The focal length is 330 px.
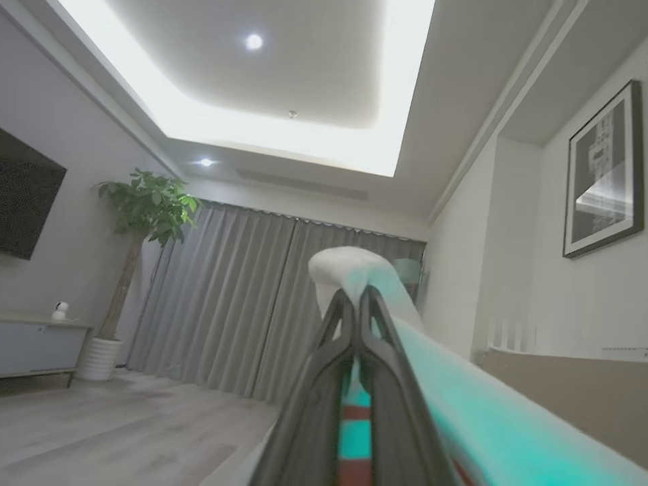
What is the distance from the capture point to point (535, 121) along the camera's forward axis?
1.755 metres

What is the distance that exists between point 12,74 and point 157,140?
54.50 inches

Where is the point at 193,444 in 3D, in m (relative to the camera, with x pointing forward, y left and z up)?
(1.965, 0.786, -1.210)

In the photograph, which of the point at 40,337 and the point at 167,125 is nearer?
the point at 40,337

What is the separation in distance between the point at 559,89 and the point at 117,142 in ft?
10.936

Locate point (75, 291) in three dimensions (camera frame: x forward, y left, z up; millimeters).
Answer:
(2863, 2044, -408)

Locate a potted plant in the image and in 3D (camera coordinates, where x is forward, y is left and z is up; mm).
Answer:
(145,202), at (3125, 1575, 349)

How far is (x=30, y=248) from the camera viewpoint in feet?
7.872

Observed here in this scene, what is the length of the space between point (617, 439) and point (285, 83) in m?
2.706

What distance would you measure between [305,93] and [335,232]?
5.317 ft

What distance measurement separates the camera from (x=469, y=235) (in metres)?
2.077

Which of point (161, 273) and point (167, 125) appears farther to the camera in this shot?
point (161, 273)

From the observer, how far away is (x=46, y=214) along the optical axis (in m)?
2.495

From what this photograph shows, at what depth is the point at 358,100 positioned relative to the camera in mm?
2535

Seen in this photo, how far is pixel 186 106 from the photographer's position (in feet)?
10.494

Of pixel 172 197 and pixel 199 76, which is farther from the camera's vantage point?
pixel 172 197

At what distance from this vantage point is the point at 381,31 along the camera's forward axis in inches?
77.41

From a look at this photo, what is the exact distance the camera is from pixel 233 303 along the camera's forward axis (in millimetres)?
3734
